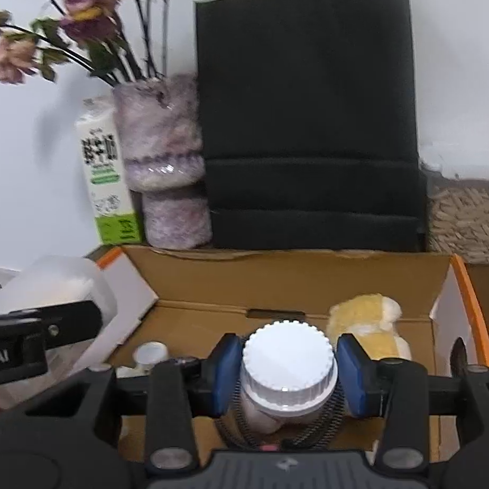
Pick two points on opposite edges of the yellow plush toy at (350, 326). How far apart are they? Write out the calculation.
True size ≈ 5.2 cm
Edge pixels: (325, 327), (396, 326)
Size in the image = sqrt((396 - 325)^2 + (327 - 326)^2) = 71 px
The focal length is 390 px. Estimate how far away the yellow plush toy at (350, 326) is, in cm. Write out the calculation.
Depth = focal length * true size / size in the image = 390 * 5.2 / 71 = 28.6 cm
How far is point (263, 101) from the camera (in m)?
0.42
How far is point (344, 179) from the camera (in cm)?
43.1
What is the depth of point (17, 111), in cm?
67.0
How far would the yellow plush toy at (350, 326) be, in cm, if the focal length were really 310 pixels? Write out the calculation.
Depth = focal length * true size / size in the image = 310 * 5.2 / 71 = 22.7 cm
